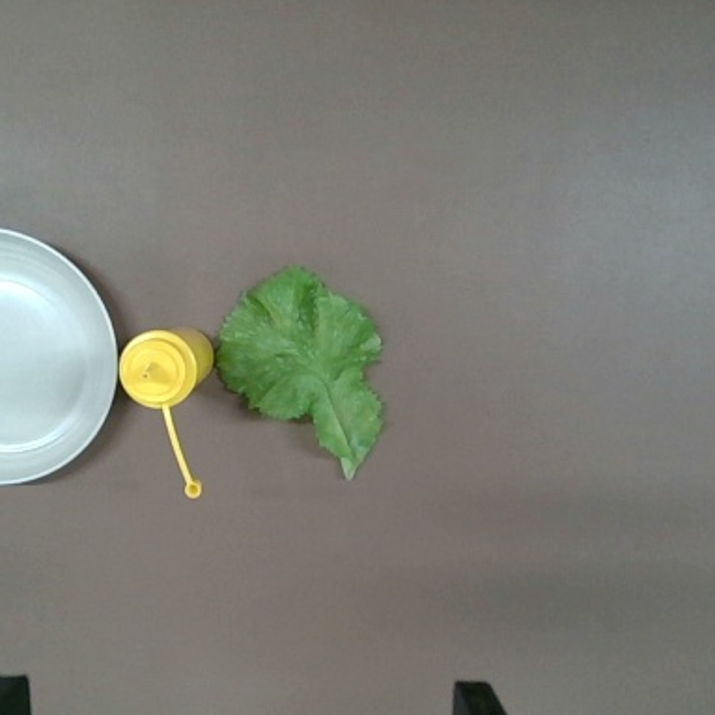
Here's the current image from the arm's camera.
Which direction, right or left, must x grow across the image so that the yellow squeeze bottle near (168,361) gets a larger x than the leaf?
left
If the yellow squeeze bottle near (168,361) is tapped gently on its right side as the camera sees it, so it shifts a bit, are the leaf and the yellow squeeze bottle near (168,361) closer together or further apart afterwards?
further apart
